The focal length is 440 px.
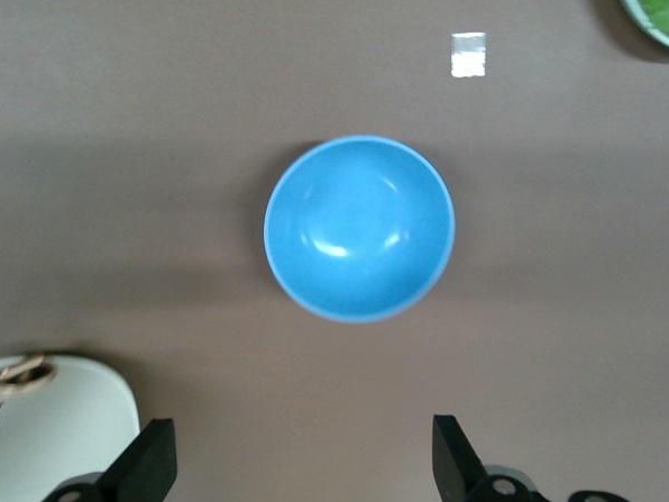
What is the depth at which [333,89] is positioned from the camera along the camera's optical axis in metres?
0.33

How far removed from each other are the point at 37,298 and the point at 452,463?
36.3 centimetres

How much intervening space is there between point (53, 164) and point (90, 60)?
0.08 m

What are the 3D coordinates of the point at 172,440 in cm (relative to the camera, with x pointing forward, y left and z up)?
(14.5, 5.5, -6.4)

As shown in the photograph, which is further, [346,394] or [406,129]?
[346,394]

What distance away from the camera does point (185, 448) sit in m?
0.41

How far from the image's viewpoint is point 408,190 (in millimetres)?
329

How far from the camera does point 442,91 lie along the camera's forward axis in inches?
13.23

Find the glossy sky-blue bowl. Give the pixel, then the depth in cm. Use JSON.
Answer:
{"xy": [358, 228], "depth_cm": 35.1}

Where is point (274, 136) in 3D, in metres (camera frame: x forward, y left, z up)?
(0.335, 0.046, 0.087)

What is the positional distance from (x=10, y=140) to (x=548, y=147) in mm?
414

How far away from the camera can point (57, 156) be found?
32.3 centimetres

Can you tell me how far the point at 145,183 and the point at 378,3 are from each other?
0.716 ft

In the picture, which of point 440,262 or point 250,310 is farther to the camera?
point 250,310

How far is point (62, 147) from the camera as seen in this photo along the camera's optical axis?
0.32 m

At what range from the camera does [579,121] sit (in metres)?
0.35

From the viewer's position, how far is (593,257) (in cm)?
39.1

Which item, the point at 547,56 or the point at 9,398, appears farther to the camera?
the point at 547,56
